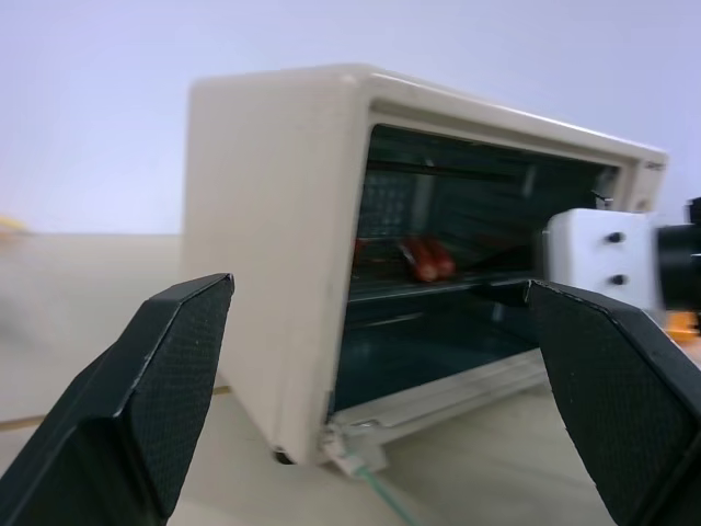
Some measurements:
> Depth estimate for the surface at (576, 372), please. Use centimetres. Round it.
8
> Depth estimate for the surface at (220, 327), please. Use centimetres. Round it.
10
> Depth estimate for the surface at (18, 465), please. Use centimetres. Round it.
5
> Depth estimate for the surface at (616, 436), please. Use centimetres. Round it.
7
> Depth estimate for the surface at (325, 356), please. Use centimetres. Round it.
20
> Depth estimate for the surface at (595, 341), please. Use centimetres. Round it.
8
